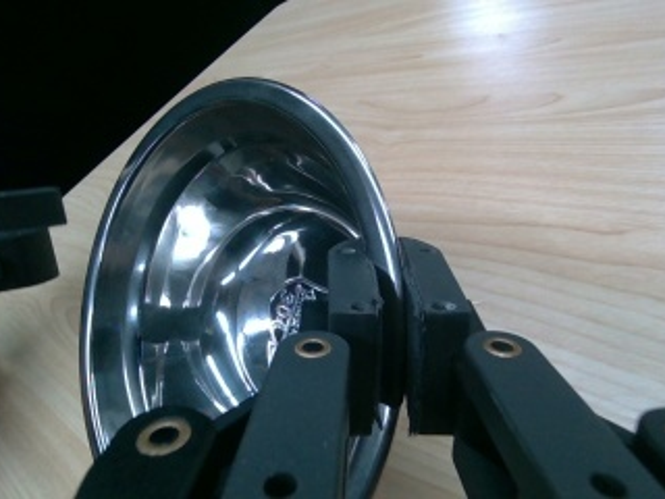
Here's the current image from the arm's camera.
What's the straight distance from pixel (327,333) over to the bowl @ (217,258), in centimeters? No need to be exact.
From pixel (327,333) to the bowl @ (217,258) it is 12 centimeters.
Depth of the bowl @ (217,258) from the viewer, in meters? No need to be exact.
Looking through the camera, the bowl @ (217,258) is about 0.19 meters away.
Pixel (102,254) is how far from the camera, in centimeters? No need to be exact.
The distance from the camera to pixel (102,254) is 18 centimeters.
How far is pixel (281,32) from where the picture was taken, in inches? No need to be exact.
From the viewpoint of this photo, pixel (281,32) is 20 inches away.
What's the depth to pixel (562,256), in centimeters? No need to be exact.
Looking through the camera, pixel (562,256) is about 18 centimeters away.
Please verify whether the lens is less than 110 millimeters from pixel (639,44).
nope
